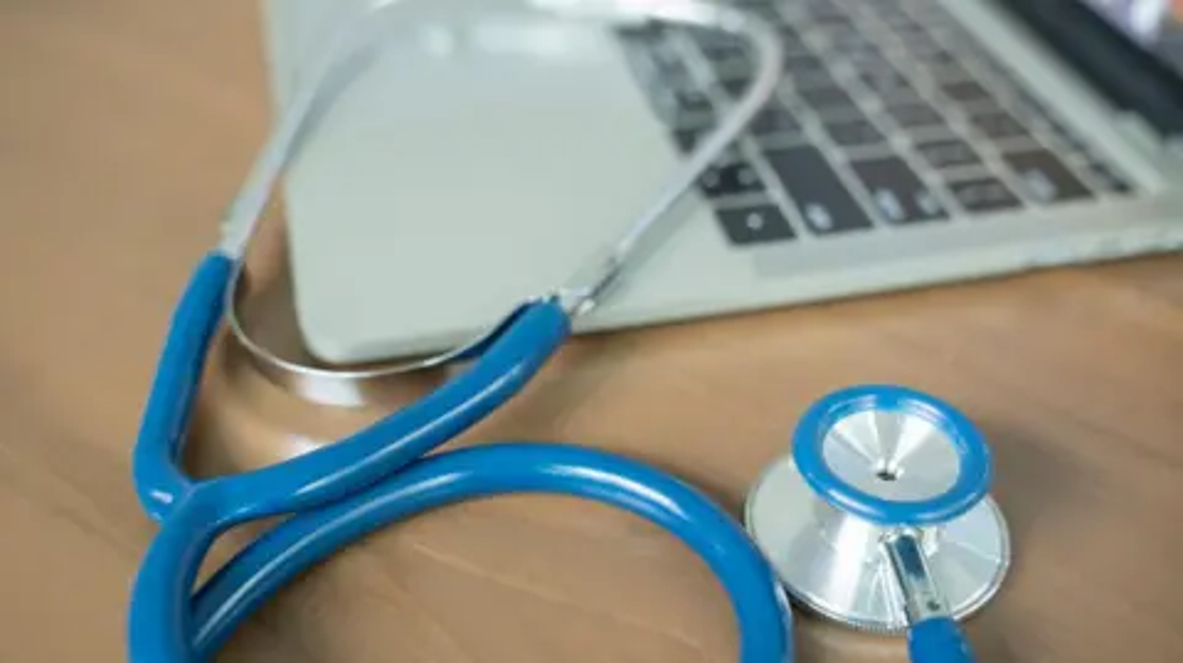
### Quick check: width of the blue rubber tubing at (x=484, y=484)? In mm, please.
9 mm

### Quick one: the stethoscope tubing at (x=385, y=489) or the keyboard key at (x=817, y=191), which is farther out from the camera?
the keyboard key

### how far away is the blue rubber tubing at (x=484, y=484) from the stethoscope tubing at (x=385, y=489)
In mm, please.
20 mm

